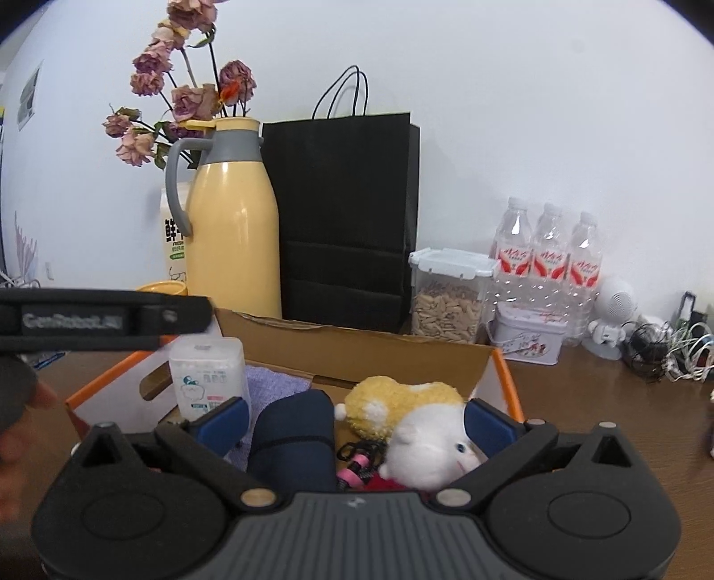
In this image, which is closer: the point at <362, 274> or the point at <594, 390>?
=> the point at <594, 390>
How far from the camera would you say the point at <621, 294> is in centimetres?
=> approx. 41.5 cm
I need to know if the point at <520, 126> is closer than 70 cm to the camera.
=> yes
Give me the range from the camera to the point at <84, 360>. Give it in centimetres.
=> approx. 36.9 cm
